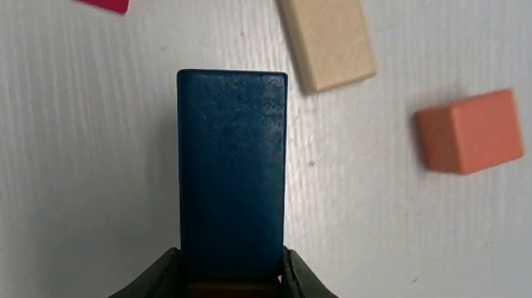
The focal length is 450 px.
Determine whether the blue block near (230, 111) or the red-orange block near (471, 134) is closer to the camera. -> It's the blue block.
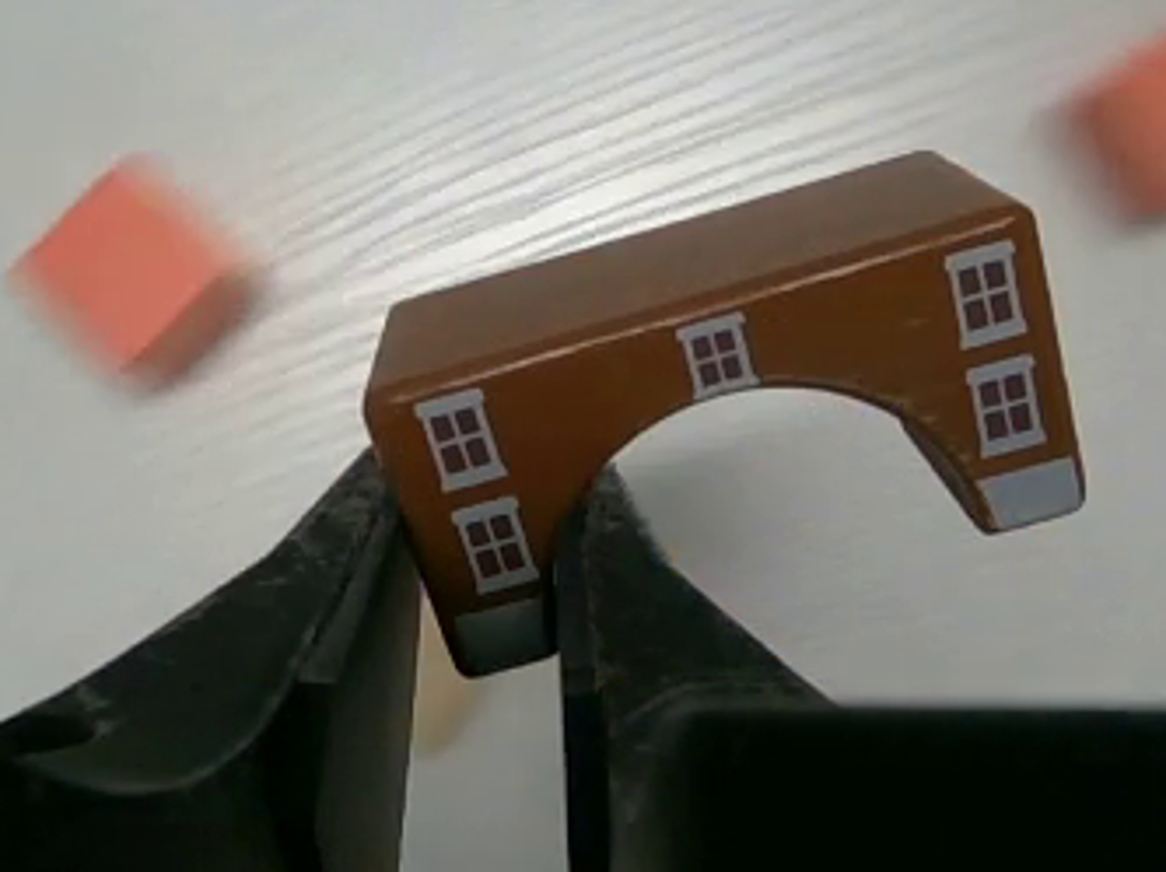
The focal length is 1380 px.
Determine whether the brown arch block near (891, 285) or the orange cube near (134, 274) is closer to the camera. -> It's the brown arch block.
